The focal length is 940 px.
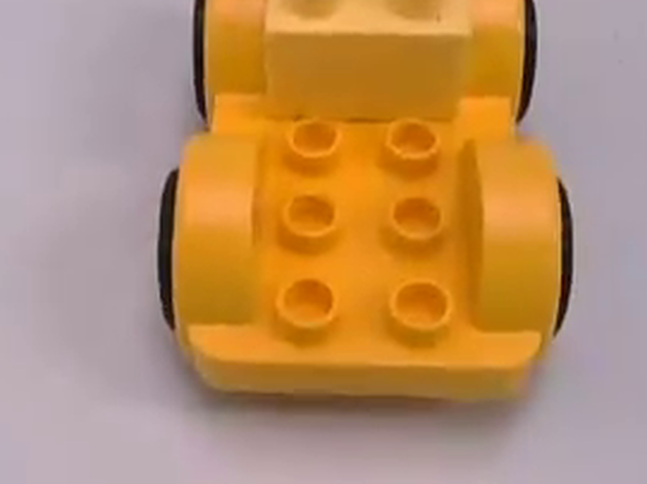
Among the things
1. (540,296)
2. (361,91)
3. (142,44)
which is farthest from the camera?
(142,44)

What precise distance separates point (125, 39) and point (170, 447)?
0.097 m

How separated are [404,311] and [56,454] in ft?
0.193

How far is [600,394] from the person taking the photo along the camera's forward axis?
0.496ft

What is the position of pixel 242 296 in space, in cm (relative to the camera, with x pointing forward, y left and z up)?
(13.3, 1.2, -0.8)

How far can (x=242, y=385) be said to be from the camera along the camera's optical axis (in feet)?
0.449

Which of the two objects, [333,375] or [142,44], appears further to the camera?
[142,44]

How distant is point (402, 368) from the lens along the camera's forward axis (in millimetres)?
132

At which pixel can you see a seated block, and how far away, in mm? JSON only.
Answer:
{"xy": [368, 56], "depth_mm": 148}

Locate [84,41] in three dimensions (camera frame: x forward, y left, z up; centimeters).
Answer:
(20.1, 5.2, 4.3)

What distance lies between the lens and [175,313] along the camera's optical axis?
0.136m

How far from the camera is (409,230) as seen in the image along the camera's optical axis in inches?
5.64

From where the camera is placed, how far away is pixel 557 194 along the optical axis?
13.4 centimetres

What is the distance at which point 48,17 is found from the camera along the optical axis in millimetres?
206

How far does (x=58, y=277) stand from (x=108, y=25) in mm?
68

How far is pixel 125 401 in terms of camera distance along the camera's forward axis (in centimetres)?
14.9

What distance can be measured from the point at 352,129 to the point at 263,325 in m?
0.040
